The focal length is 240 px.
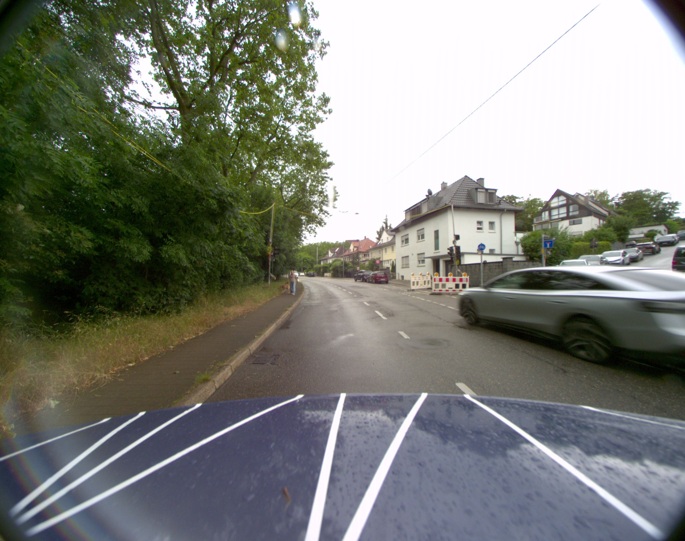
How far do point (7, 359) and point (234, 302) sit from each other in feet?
18.2

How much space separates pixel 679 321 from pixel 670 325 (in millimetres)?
91

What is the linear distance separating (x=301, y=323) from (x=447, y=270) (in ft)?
63.6

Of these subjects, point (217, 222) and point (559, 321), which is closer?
point (559, 321)

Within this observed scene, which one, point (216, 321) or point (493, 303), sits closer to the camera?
point (493, 303)

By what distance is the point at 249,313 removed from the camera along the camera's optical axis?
8795 millimetres

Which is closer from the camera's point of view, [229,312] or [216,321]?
[216,321]

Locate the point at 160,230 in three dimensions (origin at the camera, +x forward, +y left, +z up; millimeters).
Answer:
(6655, 5087, 1184)

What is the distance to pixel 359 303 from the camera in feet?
40.8

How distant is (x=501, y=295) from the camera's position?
18.4ft

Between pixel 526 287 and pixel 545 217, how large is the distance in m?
66.0

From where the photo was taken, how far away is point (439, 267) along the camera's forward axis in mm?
26291

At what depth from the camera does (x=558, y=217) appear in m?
51.7

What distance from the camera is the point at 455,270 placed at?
19.6 metres

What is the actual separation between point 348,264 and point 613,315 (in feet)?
171

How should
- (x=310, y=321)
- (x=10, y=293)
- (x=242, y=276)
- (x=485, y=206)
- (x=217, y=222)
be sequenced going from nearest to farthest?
(x=10, y=293) → (x=217, y=222) → (x=310, y=321) → (x=242, y=276) → (x=485, y=206)

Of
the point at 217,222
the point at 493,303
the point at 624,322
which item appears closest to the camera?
the point at 624,322

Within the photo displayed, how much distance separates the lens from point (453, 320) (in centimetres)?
804

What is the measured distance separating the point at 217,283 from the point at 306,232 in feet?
69.1

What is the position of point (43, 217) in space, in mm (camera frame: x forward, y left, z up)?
(4314, 5393, 1002)

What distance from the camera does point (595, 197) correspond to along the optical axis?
208 feet

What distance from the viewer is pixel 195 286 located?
855cm

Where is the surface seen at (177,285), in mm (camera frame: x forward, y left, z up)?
(6607, 4573, -329)
